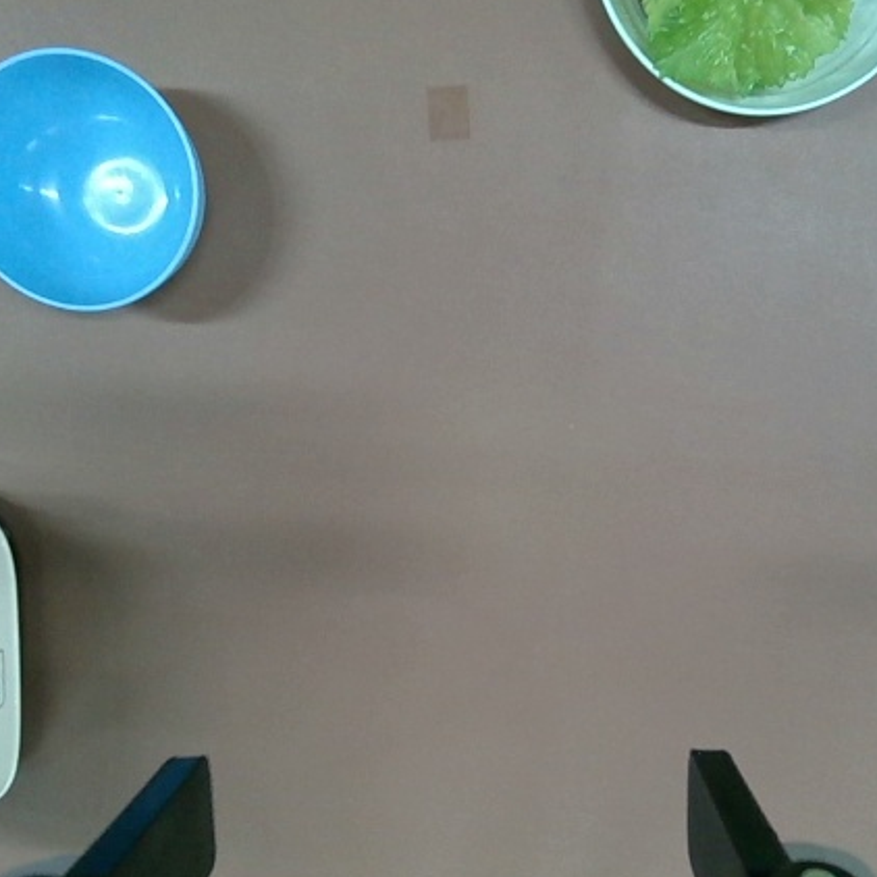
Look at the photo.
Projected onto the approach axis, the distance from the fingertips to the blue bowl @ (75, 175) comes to 32.1 cm.
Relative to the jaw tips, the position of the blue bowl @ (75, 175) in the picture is higher.
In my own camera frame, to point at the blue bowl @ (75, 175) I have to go up.
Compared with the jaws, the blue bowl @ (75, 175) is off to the left.
